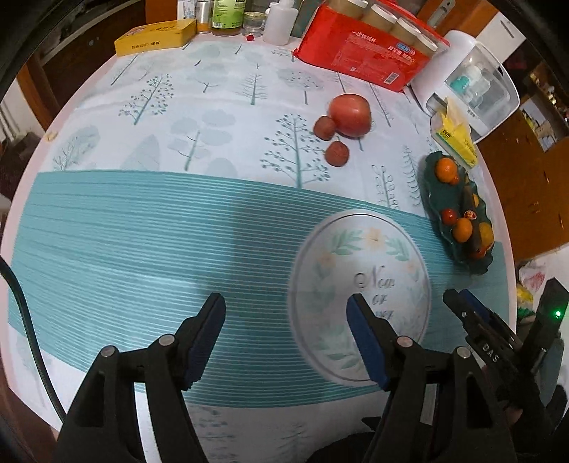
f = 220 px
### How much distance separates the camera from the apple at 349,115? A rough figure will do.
9 inches.

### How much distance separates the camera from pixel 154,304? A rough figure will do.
7 inches.

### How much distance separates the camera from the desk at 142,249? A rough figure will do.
7 inches.

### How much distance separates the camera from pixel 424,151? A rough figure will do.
13 inches.

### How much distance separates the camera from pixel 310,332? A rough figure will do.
8 inches.

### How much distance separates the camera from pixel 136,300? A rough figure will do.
6 inches.

